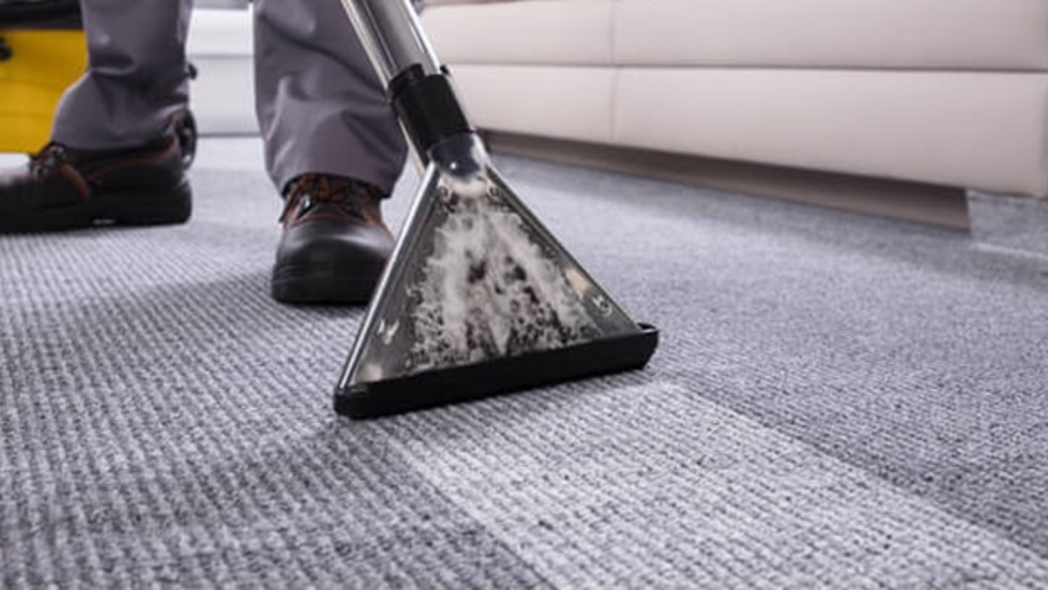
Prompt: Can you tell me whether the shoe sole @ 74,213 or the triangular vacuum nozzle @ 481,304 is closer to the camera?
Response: the triangular vacuum nozzle

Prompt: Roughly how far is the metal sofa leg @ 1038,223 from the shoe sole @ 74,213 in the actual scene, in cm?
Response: 107.9 centimeters

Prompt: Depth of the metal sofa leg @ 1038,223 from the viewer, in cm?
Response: 202.5 centimeters

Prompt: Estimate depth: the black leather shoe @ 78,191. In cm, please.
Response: 216.3 centimeters

